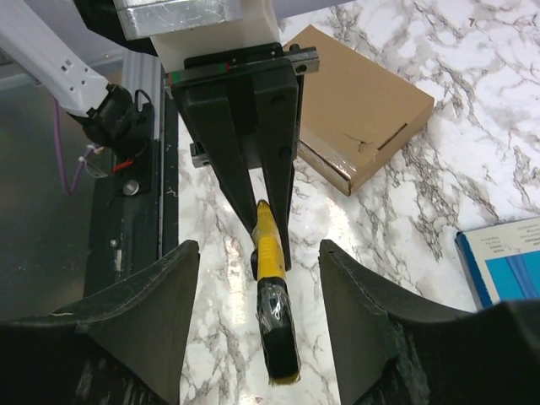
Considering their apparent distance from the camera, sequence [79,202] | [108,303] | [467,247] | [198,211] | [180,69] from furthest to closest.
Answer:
[79,202] > [198,211] > [467,247] > [180,69] > [108,303]

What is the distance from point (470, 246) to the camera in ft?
1.383

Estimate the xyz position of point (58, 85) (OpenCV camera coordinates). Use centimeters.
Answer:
(-28.7, -15.9, 43.9)

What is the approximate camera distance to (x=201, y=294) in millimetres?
494

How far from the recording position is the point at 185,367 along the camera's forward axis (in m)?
0.458

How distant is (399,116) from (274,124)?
370 mm

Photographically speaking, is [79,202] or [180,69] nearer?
[180,69]

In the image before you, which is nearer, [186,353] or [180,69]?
[180,69]

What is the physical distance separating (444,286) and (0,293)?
0.701 metres

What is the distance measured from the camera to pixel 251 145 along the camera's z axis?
0.186 m

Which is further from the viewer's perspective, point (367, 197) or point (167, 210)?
point (167, 210)

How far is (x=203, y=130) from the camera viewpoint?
0.167 meters

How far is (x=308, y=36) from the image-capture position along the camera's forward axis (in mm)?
576

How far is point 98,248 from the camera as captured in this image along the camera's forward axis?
0.556 metres

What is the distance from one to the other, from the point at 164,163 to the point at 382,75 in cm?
40.0

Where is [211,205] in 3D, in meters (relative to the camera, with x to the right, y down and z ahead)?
(-0.101, 0.002, 0.551)

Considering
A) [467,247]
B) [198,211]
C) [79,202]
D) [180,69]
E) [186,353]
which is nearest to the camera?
[180,69]

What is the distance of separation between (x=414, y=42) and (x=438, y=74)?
0.085 metres

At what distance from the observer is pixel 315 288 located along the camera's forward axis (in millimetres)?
468

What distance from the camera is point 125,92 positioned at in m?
0.523

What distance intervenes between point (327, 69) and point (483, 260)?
362mm

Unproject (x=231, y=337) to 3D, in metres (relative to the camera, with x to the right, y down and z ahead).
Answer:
(-0.057, 0.187, 0.463)

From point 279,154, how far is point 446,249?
370 mm
